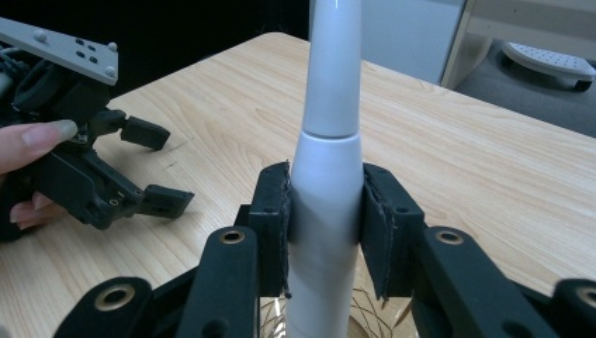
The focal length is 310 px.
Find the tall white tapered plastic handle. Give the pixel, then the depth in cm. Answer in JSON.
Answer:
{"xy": [328, 169], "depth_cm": 8.5}

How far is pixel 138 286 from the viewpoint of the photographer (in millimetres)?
59

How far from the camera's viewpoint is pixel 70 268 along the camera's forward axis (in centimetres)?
22.2

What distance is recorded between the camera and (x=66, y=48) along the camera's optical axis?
179mm

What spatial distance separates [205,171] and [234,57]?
23.8cm

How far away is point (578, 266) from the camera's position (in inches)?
8.22

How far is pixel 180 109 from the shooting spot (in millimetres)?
364

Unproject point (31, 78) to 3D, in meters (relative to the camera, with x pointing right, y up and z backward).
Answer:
(-0.158, 0.054, -0.180)

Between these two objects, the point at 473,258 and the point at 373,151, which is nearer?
the point at 473,258

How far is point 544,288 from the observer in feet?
0.65

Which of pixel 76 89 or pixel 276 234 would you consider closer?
pixel 276 234

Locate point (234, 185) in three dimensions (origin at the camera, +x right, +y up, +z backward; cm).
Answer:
(-5.7, -1.5, -27.4)

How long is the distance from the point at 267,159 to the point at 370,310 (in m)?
0.16

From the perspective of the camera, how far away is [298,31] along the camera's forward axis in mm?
1476

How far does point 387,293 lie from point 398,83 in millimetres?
356

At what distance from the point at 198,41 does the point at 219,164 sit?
1.41 meters

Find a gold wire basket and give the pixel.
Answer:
(366, 310)

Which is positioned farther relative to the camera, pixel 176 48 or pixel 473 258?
pixel 176 48

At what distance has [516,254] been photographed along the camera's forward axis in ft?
0.71

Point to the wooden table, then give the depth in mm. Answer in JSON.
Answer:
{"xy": [457, 162], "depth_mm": 284}
